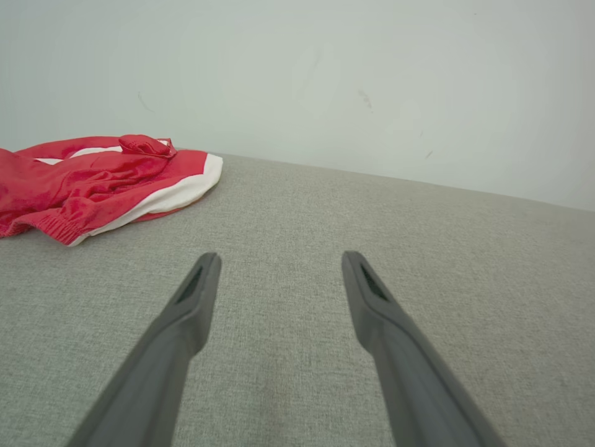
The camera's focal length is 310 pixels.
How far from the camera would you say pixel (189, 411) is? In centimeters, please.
Close to 15.5 cm.

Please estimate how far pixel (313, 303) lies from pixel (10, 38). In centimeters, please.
I'd say 72.6 cm.

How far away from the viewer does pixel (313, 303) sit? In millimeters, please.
Depth: 220 mm.

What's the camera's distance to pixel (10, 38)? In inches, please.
19.3 in or so.

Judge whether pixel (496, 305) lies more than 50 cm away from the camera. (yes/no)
No.

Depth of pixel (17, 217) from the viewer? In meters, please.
Pixel (17, 217) sits about 0.228 m away.

